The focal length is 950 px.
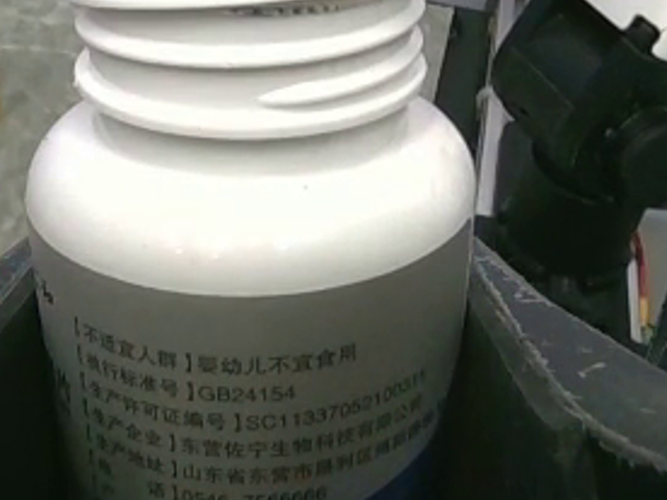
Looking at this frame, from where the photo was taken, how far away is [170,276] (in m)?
0.087

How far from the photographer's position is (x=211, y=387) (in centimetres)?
9.2

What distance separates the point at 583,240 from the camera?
451 mm

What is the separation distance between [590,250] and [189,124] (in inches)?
15.59

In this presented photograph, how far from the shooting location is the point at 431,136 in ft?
0.325

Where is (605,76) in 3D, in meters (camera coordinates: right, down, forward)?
(0.109, -0.070, 0.377)

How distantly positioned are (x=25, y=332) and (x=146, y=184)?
0.093ft

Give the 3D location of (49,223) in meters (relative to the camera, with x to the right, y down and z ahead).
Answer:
(-0.028, -0.003, 0.093)

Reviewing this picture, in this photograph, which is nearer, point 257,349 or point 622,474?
point 622,474

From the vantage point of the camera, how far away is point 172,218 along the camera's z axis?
0.087 m

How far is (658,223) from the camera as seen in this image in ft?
1.753

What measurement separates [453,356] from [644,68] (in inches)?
11.58

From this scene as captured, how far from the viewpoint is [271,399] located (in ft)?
0.305

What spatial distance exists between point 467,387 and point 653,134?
0.300 meters

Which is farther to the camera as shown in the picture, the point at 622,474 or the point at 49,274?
the point at 49,274

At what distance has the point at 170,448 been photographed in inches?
3.81

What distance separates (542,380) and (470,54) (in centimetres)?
57.9

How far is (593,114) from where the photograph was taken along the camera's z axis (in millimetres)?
384

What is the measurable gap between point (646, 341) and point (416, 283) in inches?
15.94

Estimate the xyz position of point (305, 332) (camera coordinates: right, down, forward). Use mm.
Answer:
(-3, 7, 90)

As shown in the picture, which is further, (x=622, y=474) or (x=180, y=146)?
(x=180, y=146)
